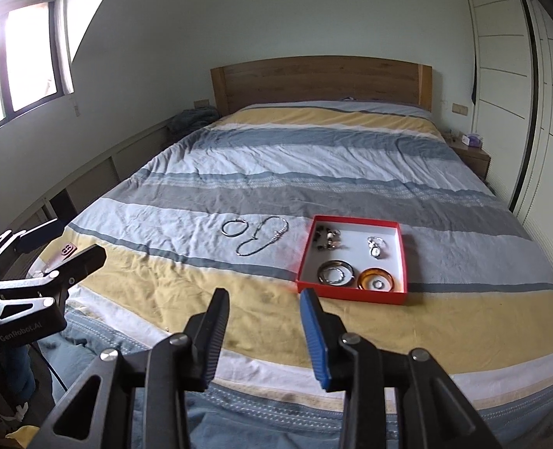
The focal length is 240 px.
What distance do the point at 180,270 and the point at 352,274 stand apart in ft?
1.227

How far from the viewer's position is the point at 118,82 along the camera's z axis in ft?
4.192

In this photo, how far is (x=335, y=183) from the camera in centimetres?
76.0

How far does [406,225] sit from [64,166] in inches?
70.08

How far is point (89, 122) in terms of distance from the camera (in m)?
1.143

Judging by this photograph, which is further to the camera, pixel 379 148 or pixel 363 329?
pixel 379 148

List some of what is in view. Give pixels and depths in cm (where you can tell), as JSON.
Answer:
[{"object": "reddish case", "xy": [66, 250], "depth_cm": 58.0}, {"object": "red tray", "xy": [349, 296], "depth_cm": 40.0}, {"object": "dark bangle", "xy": [336, 273]}, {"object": "amber bangle", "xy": [377, 281]}, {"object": "chain necklace", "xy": [264, 238]}, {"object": "silver bangle", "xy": [234, 227]}]

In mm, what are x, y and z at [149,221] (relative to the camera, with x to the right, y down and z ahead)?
(-398, -12, 672)

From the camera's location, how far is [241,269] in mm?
493

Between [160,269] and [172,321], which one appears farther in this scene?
[160,269]

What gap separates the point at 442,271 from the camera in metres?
0.417

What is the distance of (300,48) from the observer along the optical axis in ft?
5.066

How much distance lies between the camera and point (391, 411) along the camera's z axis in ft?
0.721

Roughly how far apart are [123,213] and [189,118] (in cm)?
149.0

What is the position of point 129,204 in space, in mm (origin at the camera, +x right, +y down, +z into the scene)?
(-551, -80, 772)

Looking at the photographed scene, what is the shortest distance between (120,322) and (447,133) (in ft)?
7.795

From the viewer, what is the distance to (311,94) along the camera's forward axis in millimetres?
1719
